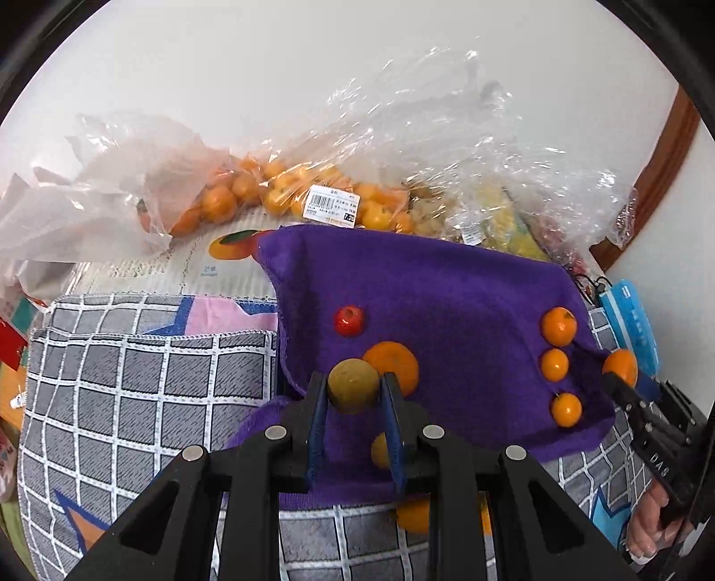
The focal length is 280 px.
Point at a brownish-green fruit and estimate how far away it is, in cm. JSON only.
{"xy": [353, 385], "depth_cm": 11.1}
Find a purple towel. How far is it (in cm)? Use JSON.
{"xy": [447, 286], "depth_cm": 26.1}
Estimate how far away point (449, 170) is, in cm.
27.1
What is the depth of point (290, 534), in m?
0.129
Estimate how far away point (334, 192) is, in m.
0.260
